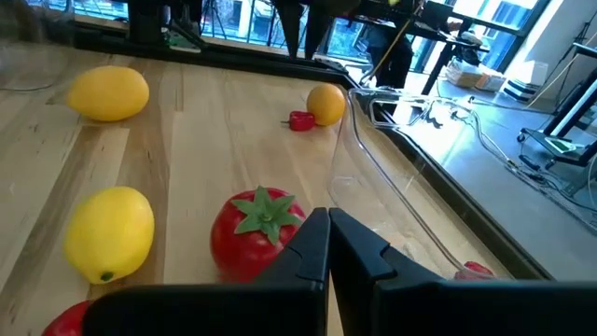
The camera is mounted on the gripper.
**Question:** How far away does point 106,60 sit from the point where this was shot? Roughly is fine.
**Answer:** ~46 cm

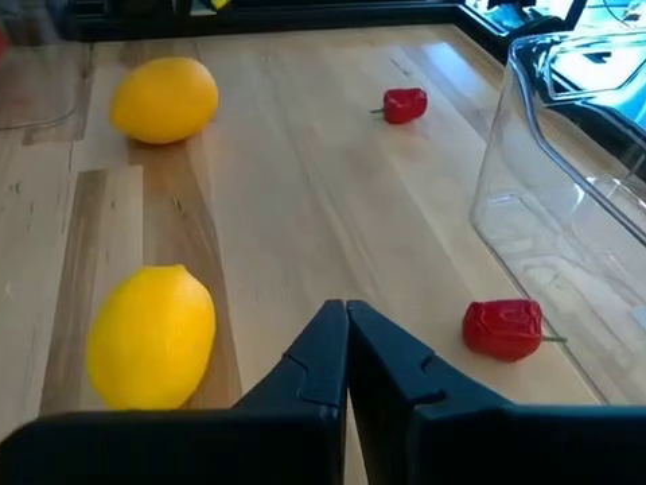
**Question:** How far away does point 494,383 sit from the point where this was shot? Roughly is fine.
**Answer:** ~21 cm

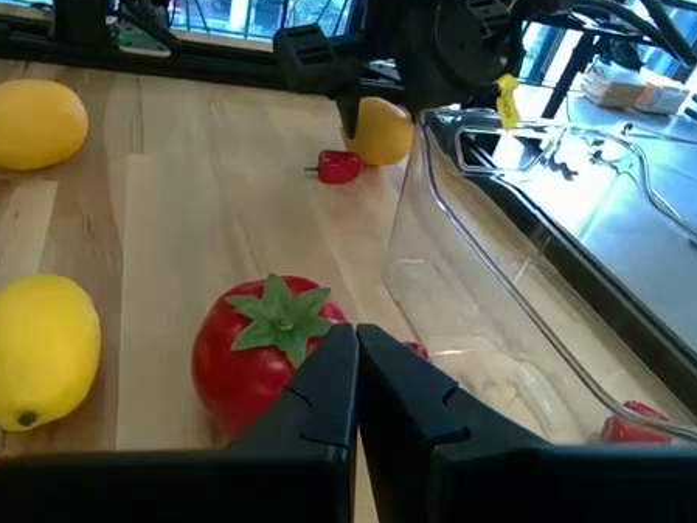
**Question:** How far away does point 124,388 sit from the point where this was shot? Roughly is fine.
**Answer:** ~22 cm

